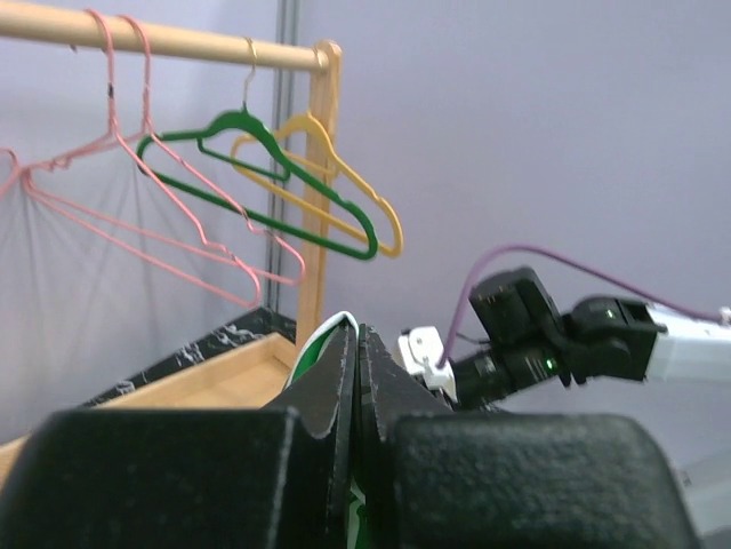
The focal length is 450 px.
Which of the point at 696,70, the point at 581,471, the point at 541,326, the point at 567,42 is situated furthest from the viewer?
the point at 567,42

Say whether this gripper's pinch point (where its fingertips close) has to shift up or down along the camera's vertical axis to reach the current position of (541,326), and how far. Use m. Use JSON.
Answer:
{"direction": "down", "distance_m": 0.026}

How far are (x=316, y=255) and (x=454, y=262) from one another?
274 mm

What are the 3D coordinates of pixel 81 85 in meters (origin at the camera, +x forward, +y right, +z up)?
(0.575, -0.373, 0.252)

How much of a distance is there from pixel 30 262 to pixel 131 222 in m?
0.156

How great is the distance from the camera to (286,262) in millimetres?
1052

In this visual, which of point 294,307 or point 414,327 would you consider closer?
point 414,327

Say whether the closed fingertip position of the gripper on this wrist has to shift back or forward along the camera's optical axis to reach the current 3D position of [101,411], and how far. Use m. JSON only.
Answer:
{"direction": "back", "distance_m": 0.114}

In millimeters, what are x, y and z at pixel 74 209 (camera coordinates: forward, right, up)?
(619, -411, 96)

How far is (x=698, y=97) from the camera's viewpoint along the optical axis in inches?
23.12

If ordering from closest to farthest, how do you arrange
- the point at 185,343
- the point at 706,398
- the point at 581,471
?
the point at 581,471 → the point at 706,398 → the point at 185,343

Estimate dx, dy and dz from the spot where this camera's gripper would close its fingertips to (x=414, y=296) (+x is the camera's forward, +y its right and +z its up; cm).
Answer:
(76.1, 9.7, -1.8)

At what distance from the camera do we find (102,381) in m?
0.755

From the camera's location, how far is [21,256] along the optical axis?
22.69 inches

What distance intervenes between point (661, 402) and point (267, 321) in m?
0.794

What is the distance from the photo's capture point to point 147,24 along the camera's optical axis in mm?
418

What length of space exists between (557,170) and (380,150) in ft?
1.049

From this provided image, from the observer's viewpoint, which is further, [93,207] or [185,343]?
[185,343]

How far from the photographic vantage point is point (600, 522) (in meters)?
0.030

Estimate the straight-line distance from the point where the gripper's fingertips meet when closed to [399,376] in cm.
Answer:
5.2

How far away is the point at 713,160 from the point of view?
0.604m

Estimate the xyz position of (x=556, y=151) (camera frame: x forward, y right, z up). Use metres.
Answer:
(0.695, 0.298, 0.199)

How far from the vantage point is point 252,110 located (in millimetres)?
868

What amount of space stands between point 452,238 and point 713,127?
1.338ft

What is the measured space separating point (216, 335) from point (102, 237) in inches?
13.76

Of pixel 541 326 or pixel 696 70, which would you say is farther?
pixel 696 70

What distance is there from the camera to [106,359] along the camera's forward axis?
0.748 metres
